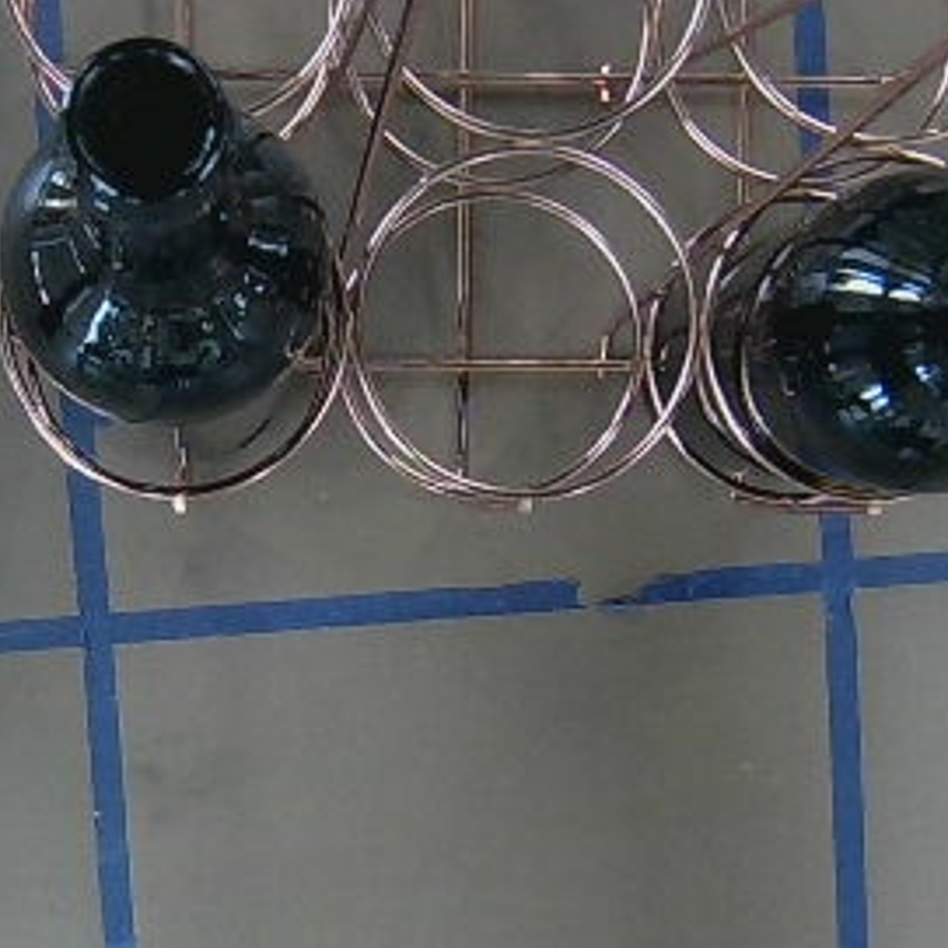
For the round lip @ (138,50), the width is 2.5 cm.
Between the round lip @ (138,50) and the bottle @ (169,257), the one more in the foreground is the round lip.
Straight-line distance, the bottle @ (169,257) to the round lip @ (138,50): 5.2 cm.
